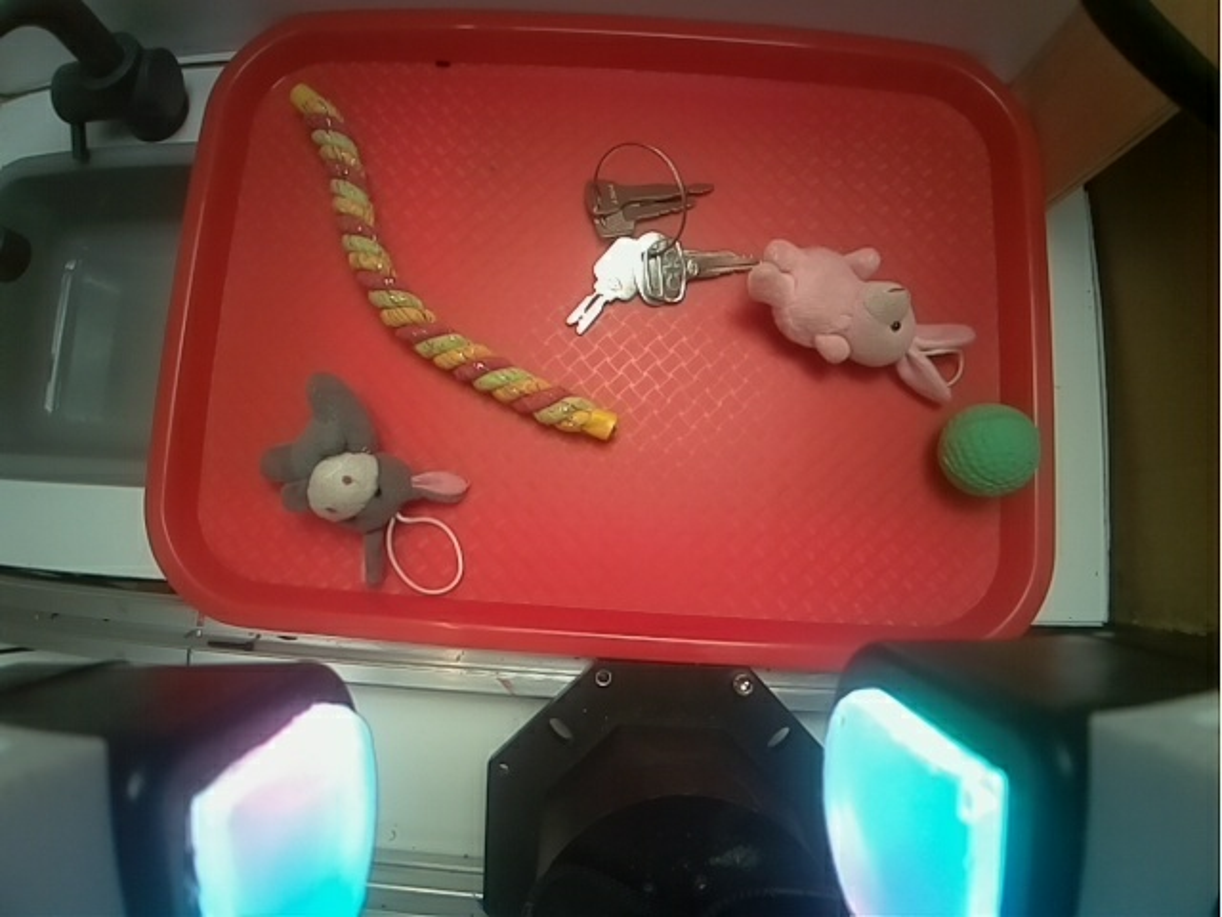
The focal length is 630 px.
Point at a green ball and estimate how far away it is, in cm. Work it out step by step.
Position in the image: (990, 449)
Opposite edges: (938, 450), (1039, 450)
Span in pixels = 1039 - 938 = 101 px
Actual span ~ 4.2 cm
Distance from the camera = focal length * actual span / span in pixels = 630 * 4.2 / 101 = 26.2 cm
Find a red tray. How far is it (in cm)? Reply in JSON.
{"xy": [764, 554], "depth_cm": 28.7}
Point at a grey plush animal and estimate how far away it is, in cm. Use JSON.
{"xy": [344, 470], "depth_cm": 25.7}
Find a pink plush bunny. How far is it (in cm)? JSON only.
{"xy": [841, 316], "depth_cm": 27.1}
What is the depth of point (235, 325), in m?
0.306
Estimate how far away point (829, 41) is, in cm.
30.0
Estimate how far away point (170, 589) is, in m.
0.301
